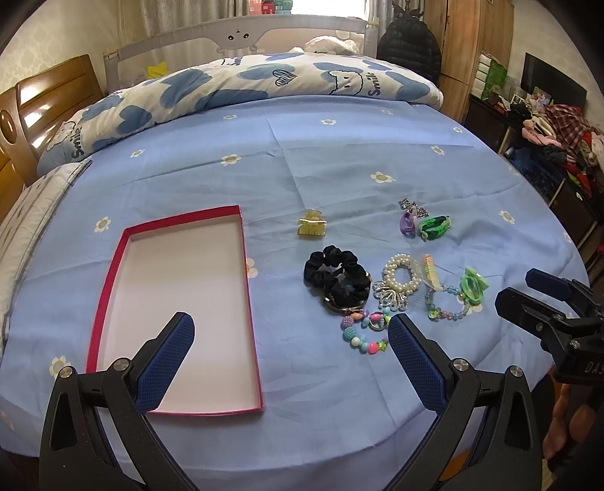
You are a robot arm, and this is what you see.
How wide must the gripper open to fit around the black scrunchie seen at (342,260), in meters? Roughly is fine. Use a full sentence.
The width of the black scrunchie seen at (342,260) is 0.06 meters.

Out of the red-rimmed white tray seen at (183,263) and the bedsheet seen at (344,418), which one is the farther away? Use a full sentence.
Of the red-rimmed white tray seen at (183,263) and the bedsheet seen at (344,418), the camera is farther from the red-rimmed white tray.

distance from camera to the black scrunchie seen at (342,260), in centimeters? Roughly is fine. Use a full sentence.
The distance between the lens and the black scrunchie seen at (342,260) is 27 centimeters.

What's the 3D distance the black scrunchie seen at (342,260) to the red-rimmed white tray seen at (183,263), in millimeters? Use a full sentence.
The actual distance between the black scrunchie seen at (342,260) and the red-rimmed white tray seen at (183,263) is close to 217 millimeters.

